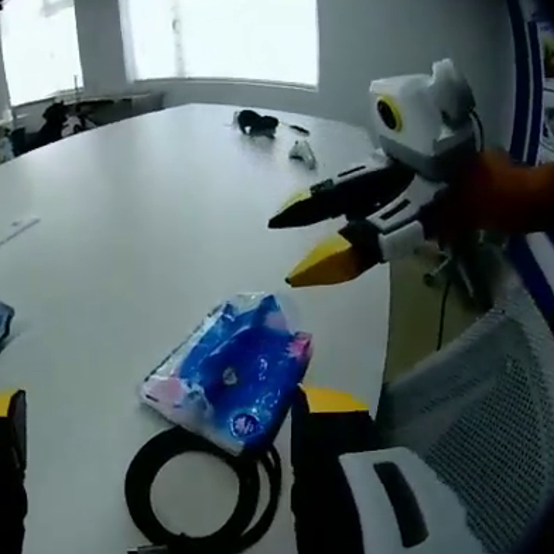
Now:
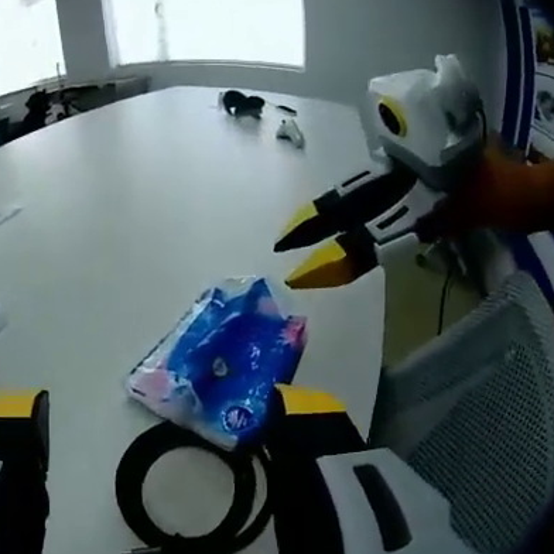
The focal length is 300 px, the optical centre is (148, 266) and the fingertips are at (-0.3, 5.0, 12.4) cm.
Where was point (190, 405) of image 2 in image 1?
[201, 411]
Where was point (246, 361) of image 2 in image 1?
[254, 371]
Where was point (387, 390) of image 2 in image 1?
[387, 406]
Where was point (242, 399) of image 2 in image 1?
[249, 407]
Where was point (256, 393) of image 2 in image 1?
[262, 402]
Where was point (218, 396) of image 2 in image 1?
[227, 403]
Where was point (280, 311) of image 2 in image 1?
[288, 327]
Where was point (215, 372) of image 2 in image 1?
[225, 381]
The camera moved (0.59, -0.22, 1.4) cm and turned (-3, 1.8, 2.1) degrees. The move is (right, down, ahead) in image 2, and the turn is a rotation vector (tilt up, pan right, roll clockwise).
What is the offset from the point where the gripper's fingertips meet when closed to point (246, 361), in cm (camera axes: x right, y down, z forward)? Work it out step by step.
Match in image 1: (254, 371)
Lens distortion: too large to triangulate
Estimated depth ≈ 21.3 cm
Right of the camera ≈ 7.5 cm
Down from the camera ≈ 7.2 cm
Offset = (right, down, depth) - fingertips = (7.5, 7.2, 21.3) - (-0.3, 5.0, 12.4) = (7.8, 2.2, 8.9) cm
Between the fingers? no
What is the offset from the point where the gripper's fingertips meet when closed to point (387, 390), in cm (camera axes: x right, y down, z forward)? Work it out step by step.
Match in image 1: (387, 406)
Lens distortion: too large to triangulate
Estimated depth ≈ 18.1 cm
Right of the camera ≈ 20.8 cm
Down from the camera ≈ 10.8 cm
Offset = (right, down, depth) - fingertips = (20.8, 10.8, 18.1) - (-0.3, 5.0, 12.4) = (21.1, 5.8, 5.7) cm
Between the fingers? no
